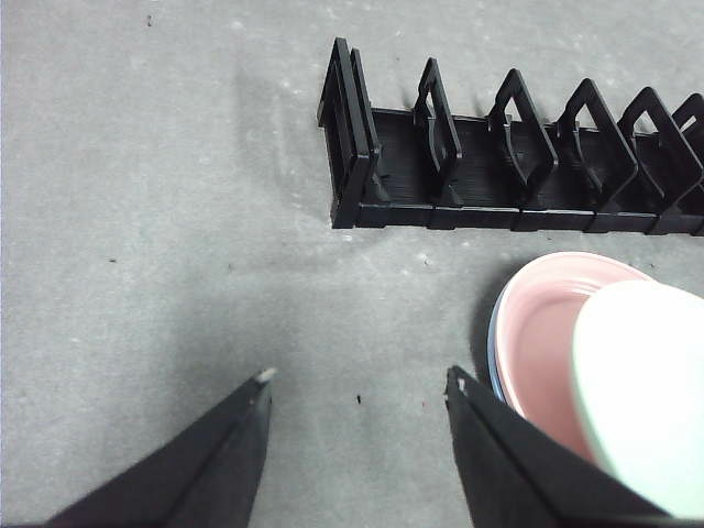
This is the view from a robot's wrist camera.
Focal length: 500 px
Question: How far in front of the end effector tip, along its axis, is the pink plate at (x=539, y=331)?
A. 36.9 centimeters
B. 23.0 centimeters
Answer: B

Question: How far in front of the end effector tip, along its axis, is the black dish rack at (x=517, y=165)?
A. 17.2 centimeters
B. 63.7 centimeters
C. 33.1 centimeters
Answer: C

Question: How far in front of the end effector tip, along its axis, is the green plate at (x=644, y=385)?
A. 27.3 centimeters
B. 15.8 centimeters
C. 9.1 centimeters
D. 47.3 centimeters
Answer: B

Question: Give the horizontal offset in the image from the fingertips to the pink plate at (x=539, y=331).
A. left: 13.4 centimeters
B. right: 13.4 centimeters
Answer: B

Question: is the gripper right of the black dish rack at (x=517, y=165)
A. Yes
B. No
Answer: B

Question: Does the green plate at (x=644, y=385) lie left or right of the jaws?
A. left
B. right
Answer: B

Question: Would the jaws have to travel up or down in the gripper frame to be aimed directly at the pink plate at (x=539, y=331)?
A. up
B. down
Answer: B

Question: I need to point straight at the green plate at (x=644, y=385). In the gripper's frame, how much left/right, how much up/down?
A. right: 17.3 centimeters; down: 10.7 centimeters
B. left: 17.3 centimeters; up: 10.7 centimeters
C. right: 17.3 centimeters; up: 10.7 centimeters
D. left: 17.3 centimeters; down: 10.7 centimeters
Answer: A

